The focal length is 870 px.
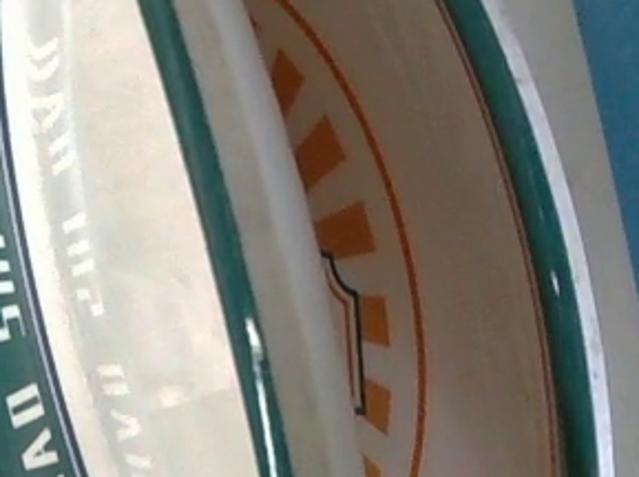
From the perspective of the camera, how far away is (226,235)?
0.184 ft

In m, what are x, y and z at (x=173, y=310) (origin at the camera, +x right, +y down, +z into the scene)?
(-0.029, 0.014, 0.172)

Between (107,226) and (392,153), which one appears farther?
(107,226)

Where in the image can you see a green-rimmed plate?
[175, 124]

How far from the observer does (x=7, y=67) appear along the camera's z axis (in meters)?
0.186

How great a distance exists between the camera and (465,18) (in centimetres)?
7.2

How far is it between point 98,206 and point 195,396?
4.5 centimetres

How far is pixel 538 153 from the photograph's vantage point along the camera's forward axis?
0.071 meters

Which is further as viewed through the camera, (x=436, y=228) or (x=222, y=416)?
(x=222, y=416)

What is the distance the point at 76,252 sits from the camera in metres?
0.195

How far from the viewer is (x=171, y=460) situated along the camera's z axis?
0.593 feet

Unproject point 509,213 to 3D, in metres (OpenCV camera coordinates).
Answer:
(0.017, -0.002, 0.075)

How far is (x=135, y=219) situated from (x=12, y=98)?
0.045 meters

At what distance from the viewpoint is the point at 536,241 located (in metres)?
0.073

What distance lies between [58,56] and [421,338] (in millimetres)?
109

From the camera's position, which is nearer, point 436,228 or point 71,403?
point 436,228

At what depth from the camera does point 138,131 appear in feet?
0.533

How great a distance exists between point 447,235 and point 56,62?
11.5cm
